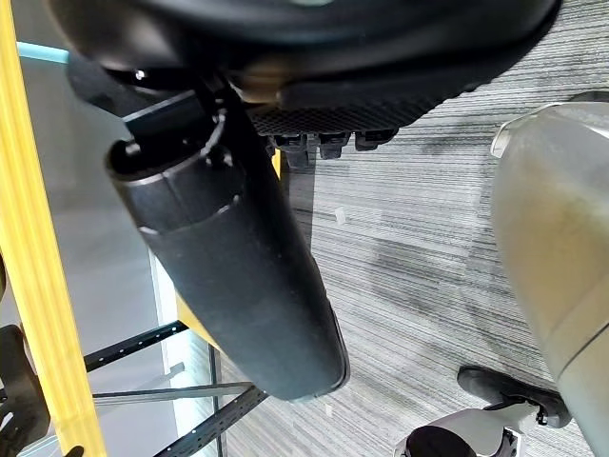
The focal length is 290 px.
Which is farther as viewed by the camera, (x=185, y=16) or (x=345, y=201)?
(x=345, y=201)

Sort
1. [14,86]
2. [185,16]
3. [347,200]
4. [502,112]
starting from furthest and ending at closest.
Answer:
1. [347,200]
2. [502,112]
3. [14,86]
4. [185,16]

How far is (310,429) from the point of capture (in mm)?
956

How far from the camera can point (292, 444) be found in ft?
3.403

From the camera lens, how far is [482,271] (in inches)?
22.12

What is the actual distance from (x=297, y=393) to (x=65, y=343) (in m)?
0.430

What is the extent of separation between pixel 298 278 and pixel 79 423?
0.529m

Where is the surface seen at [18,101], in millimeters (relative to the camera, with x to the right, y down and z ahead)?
(-302, -142, 297)

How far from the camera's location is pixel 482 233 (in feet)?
1.811

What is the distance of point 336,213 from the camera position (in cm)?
76.5

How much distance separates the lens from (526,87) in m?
0.476

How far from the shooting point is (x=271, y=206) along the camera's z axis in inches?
2.37

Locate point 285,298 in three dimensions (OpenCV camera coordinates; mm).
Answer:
(-4, 14, 67)

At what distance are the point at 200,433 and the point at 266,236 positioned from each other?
86.0 cm

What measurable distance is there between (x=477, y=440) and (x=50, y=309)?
22.26 inches

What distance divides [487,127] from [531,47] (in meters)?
0.580

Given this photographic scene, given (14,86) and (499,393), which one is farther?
(499,393)

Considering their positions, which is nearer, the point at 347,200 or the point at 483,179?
the point at 483,179

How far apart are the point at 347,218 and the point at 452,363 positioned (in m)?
0.402

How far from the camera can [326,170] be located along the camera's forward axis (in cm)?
76.5

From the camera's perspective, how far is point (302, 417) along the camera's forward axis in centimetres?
97.6

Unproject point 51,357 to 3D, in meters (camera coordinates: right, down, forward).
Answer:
(-0.323, 0.155, 0.362)

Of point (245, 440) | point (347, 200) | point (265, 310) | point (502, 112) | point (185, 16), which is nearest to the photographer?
point (185, 16)
